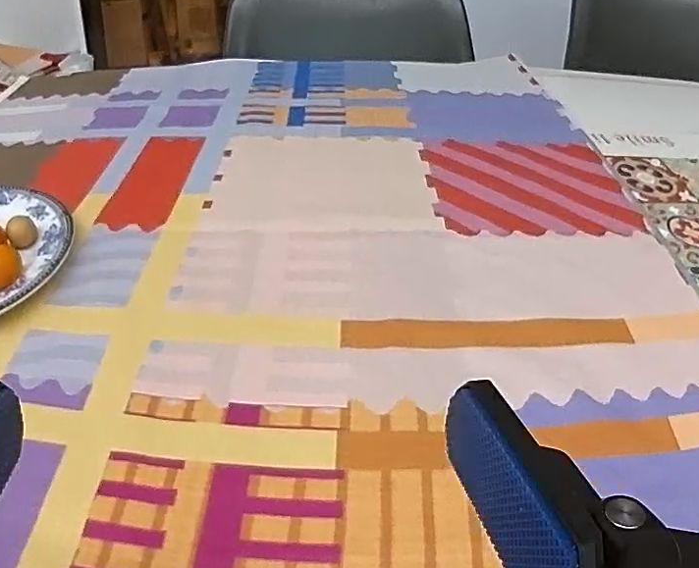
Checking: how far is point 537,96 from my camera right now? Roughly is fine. Looks like 72 cm.
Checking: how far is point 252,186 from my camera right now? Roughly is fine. Looks like 51 cm.
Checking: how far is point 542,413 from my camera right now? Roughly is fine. Looks like 32 cm.
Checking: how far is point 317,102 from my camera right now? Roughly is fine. Looks like 69 cm.
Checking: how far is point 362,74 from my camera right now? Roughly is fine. Looks like 77 cm.
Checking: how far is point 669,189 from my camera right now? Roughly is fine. Looks like 54 cm.
